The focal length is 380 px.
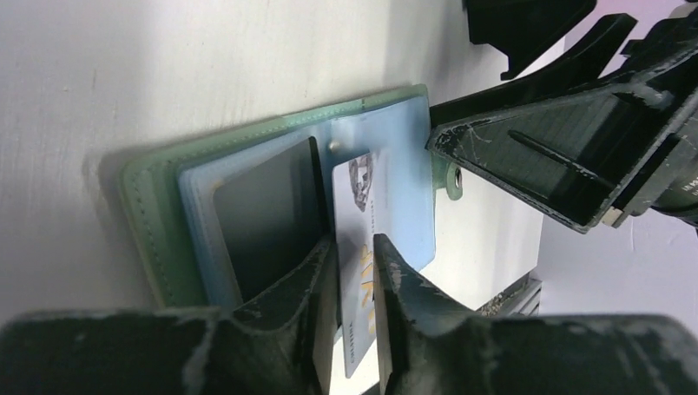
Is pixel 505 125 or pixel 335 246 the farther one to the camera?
pixel 505 125

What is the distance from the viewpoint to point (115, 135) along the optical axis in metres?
0.090

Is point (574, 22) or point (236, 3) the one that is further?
point (574, 22)

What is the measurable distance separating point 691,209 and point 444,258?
14.3cm

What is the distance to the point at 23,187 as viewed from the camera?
0.078 m

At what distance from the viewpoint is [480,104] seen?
0.674ft

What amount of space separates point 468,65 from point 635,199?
15.1cm

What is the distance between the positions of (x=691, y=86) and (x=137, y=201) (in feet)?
0.647

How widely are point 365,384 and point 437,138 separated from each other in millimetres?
135

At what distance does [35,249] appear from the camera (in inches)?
3.17

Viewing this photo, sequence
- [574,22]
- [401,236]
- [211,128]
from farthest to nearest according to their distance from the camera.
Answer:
[574,22]
[401,236]
[211,128]

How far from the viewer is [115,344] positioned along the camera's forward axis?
0.106 ft

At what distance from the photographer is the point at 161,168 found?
0.313 feet

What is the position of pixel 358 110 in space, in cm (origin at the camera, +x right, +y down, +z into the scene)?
(0.4, -3.6, 15.7)

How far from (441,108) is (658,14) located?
2.013ft

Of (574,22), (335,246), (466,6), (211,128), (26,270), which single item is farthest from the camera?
(466,6)

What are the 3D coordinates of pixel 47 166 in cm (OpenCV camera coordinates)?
(-6.4, -0.7, 8.0)

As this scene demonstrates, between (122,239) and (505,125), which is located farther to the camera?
(505,125)

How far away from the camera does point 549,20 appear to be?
227 mm

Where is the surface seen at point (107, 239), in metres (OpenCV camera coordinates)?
(-0.058, 0.010, 0.091)

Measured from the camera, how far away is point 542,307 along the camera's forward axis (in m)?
0.706

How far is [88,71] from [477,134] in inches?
5.68

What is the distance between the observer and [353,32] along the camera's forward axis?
15.9 cm
